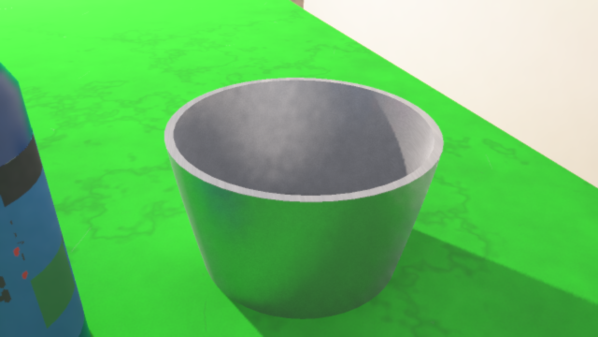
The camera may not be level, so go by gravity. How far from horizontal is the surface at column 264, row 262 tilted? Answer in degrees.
80
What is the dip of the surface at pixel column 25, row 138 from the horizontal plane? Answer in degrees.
89
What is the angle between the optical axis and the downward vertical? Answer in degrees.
60
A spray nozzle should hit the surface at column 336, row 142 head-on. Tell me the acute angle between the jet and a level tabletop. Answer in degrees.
10
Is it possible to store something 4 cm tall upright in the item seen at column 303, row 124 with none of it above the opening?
Yep
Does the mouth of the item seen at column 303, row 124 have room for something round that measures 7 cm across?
Yep
